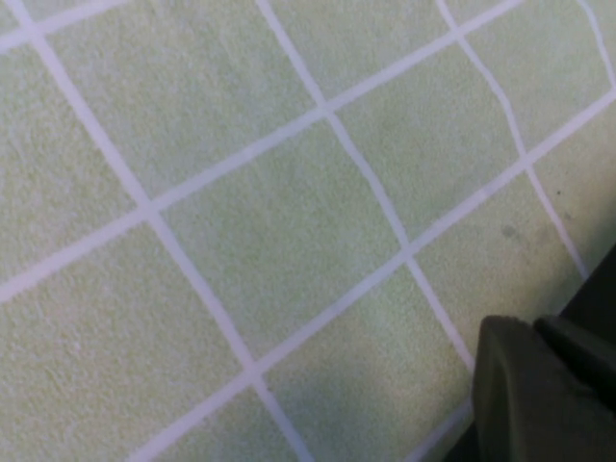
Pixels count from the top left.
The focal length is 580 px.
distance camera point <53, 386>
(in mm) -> 106 millimetres.
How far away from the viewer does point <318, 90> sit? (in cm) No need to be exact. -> 14 centimetres.
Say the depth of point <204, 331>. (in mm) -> 118 millimetres.
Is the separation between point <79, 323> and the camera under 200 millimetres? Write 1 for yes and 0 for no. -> 1
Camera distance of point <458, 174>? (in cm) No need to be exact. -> 15 centimetres.
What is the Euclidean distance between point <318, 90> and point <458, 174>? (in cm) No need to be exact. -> 4 centimetres.
